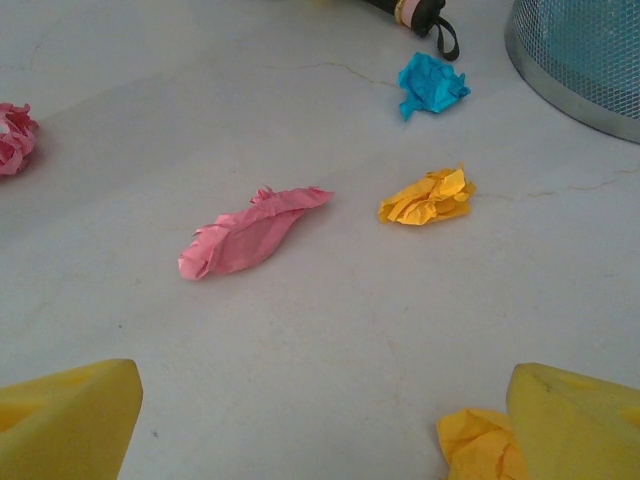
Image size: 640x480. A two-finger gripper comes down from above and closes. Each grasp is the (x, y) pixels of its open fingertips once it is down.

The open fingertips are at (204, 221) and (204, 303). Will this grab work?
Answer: Yes

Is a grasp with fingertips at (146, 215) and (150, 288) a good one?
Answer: No

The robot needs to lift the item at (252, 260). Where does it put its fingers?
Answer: [[237, 205], [290, 271]]

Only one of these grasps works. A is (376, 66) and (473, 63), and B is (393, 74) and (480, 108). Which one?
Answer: B

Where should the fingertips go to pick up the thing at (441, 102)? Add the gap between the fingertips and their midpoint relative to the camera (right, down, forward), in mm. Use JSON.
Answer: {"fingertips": [[381, 105], [472, 73]], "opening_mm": 80, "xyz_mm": [82, -112, 290]}

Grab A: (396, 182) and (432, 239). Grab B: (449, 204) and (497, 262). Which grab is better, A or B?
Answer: A

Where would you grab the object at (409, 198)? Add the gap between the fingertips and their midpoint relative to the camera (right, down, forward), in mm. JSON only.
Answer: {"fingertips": [[404, 174], [449, 232]], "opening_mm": 48, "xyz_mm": [65, -23, 238]}

